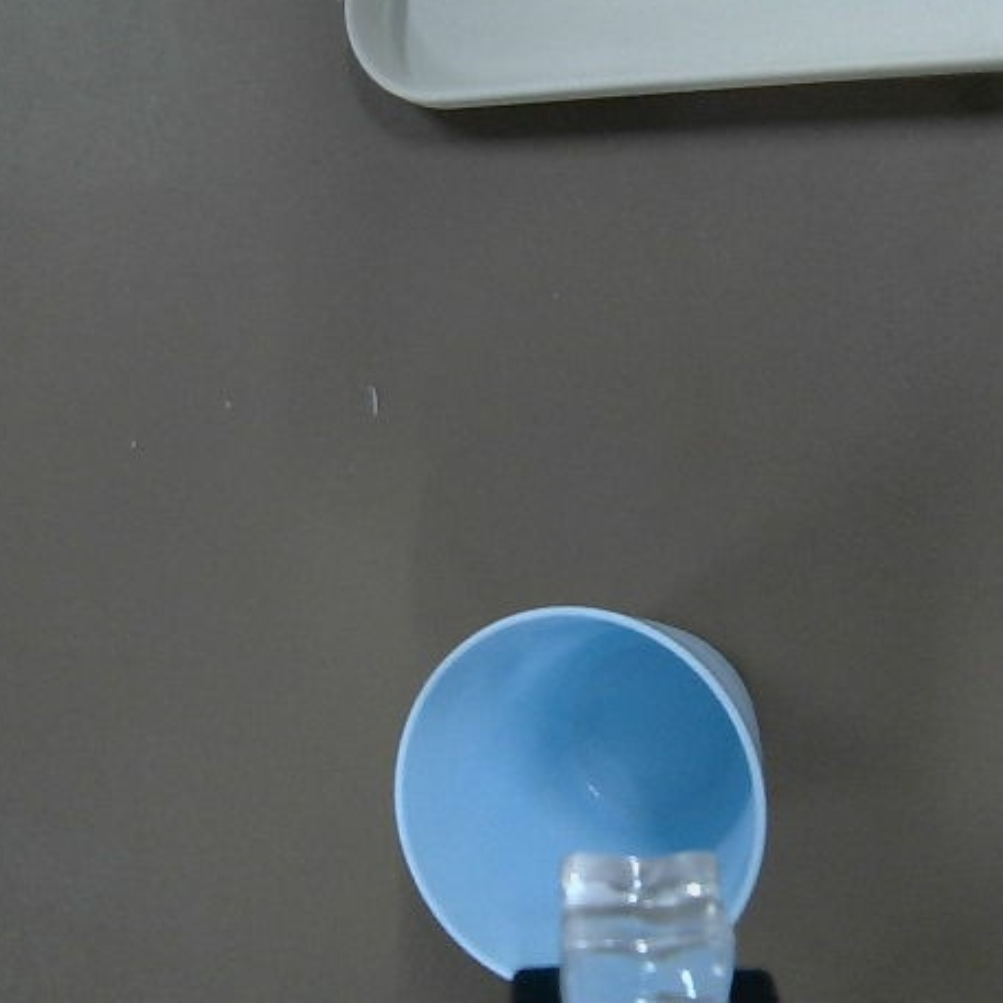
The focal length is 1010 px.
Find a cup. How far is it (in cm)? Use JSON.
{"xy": [578, 729], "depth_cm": 27.4}
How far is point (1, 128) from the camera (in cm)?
36.7
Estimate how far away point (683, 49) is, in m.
0.290
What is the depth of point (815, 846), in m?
0.266
